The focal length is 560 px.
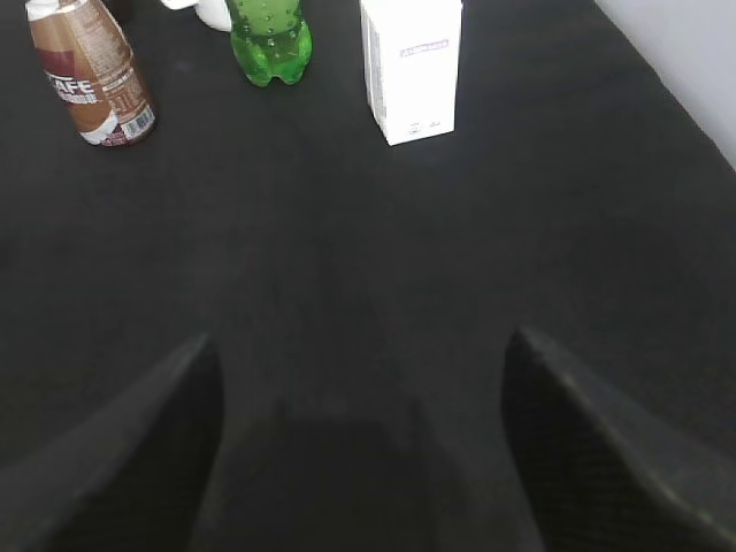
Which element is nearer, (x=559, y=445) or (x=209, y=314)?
(x=559, y=445)

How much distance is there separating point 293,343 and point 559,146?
0.217 metres

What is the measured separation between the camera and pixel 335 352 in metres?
0.292

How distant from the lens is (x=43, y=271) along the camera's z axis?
1.091ft

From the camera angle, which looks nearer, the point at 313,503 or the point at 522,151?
the point at 313,503

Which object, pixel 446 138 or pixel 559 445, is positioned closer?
pixel 559 445

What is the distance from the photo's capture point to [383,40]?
12.62 inches

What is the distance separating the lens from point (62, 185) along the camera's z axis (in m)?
0.374

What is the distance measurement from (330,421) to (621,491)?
21.1cm

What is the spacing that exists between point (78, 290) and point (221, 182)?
107 mm

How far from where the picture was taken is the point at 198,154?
1.266ft

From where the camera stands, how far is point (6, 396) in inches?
11.30

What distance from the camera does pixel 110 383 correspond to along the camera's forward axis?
0.288 m

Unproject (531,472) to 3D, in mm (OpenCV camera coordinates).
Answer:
(28, 38, 99)

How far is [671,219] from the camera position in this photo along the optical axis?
334mm

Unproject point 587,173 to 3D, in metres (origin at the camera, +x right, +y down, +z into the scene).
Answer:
(0.137, -0.052, 0.359)

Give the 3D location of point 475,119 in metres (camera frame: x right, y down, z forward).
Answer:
(0.073, -0.095, 0.394)

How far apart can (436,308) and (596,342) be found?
82mm

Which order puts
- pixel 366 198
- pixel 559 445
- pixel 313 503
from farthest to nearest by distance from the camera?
pixel 366 198, pixel 313 503, pixel 559 445

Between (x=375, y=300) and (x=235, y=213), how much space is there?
0.110m

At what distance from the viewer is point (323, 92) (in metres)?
0.419

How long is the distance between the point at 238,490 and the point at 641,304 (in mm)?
222

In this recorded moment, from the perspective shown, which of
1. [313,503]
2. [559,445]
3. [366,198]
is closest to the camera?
[559,445]
